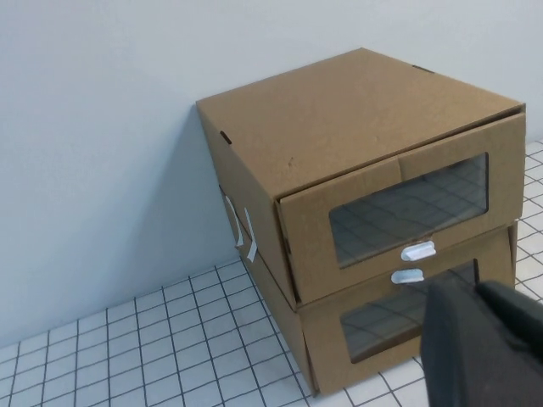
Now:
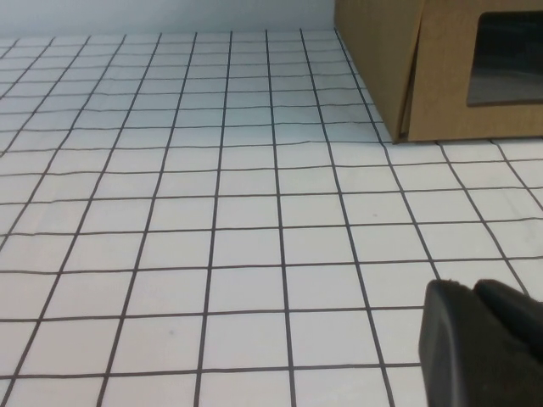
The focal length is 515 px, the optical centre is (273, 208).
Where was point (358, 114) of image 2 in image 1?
[281, 367]
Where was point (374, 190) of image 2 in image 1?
out of view
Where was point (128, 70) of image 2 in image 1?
[94, 369]
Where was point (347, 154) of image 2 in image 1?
out of view
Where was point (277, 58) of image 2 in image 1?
[206, 312]
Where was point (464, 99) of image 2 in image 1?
[349, 359]
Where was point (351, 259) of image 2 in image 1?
out of view
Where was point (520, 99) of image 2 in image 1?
[385, 344]
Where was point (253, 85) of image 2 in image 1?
[196, 355]
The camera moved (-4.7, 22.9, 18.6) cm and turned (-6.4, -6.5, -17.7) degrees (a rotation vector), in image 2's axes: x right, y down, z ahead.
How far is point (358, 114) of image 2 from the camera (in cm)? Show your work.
In image 1: (281, 367)
Lens distortion: small
With the camera's turn undone = (281, 367) rotated by (6.4, 6.5, 17.7) degrees = (299, 311)
Shift in y = 311 - 114 = 197 px
Pixels from centre = 311 - 208 = 103 px
Depth = (focal length * move down - pixels from centre * move ahead) / shift = (515 * 22.9 - 103 * 18.6) / 197 = (11793.5 - 1915.8) / 197 = 9877.7 / 197 = 50.1 cm
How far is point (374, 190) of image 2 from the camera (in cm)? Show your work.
In image 1: out of view, so can't triangulate
Estimated depth ≈ 39.7 cm
